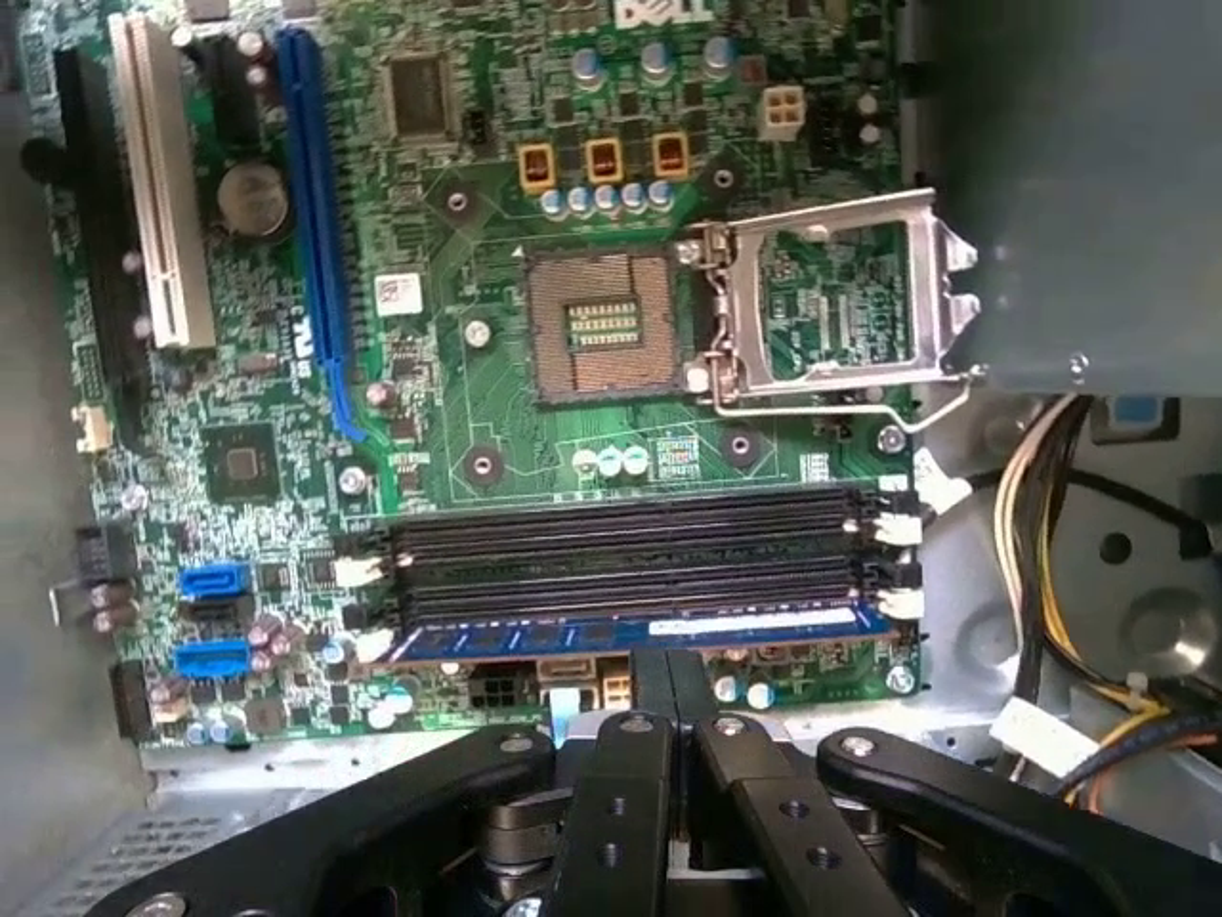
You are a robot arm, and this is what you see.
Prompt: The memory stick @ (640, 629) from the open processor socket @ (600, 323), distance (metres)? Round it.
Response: around 0.09m

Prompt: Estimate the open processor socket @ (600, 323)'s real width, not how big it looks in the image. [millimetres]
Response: around 40mm

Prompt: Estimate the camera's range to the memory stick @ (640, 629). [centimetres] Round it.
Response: around 21cm

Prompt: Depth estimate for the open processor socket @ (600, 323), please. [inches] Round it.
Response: around 9in

